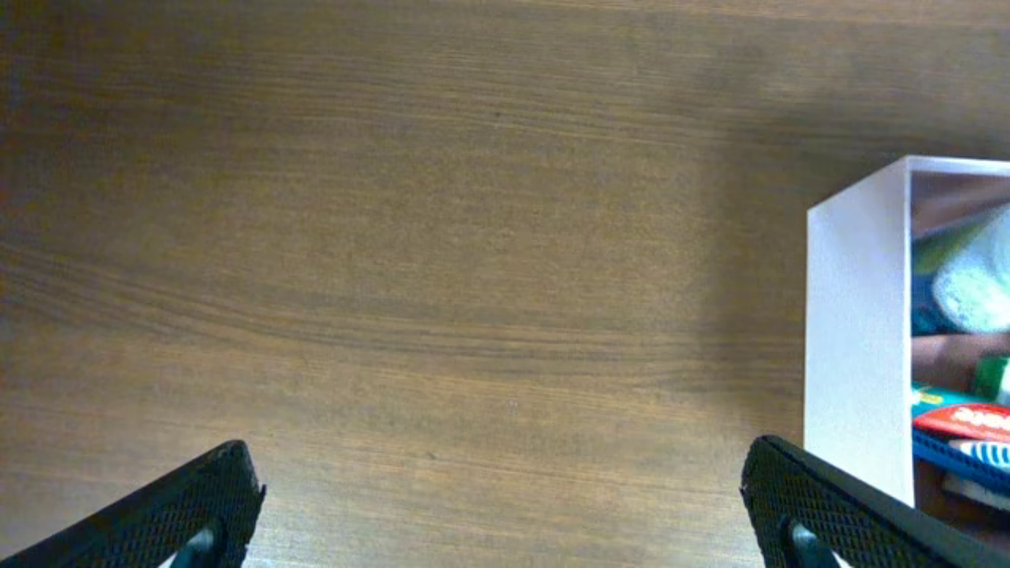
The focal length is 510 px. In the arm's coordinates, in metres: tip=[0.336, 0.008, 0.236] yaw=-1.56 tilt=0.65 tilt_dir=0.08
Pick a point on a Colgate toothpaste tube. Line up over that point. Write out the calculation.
Colgate toothpaste tube: at (952, 412)
Spot straight below the gripper: (526, 406)
Error right in the image ≈ 0.246 m
Error up in the image ≈ -0.001 m
Image right, in the arm's axes = (cos(yaw), sin(yaw)) = (cos(-1.56), sin(-1.56)) = (0.011, -1.000)
Image up, in the arm's axes = (-sin(yaw), cos(yaw)) = (1.000, 0.011)
Move = error right × image right + error up × image up = 0.246 × (0.011, -1.000) + (-0.001) × (1.000, 0.011) = (0.002, -0.246) m
New position = tip + move = (0.336, 0.008) + (0.002, -0.246) = (0.338, -0.238) m
Length of the move = √(0.002² + (-0.246)²) = 0.246 m
Lined up already (within 0.02 m)? 0.246 ≥ 0.02, so no
